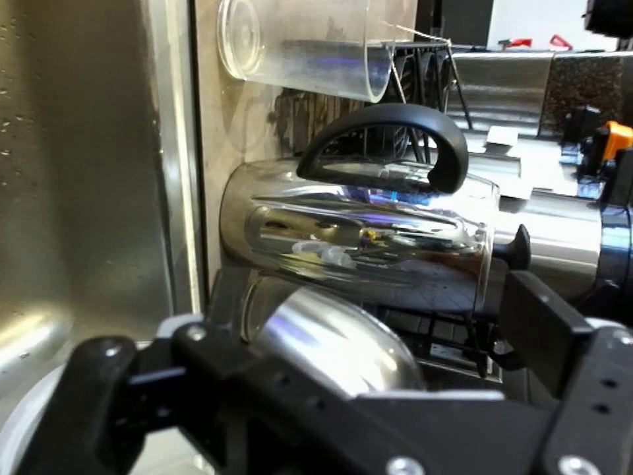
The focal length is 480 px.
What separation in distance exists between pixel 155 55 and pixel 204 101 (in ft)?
0.183

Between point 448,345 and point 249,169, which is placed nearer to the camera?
point 249,169

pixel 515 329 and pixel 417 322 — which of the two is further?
pixel 417 322

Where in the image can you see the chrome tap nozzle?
[330, 336]

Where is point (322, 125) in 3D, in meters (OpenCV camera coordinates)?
(0.007, -0.143, 0.619)

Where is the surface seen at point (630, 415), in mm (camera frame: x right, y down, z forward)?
(54, 31, 87)

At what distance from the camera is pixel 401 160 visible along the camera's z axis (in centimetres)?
37.9

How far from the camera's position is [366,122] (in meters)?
0.338

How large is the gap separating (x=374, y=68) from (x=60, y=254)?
11.14 inches

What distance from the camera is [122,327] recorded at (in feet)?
1.236

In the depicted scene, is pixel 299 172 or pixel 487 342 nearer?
pixel 299 172

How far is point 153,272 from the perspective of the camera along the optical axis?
35.2 cm

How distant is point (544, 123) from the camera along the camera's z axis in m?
0.928

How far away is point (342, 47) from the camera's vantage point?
13.55 inches

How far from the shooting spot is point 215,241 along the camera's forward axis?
1.283 ft

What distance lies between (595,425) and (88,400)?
88 millimetres

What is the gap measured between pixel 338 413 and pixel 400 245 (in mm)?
275

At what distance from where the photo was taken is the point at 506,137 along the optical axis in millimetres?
792
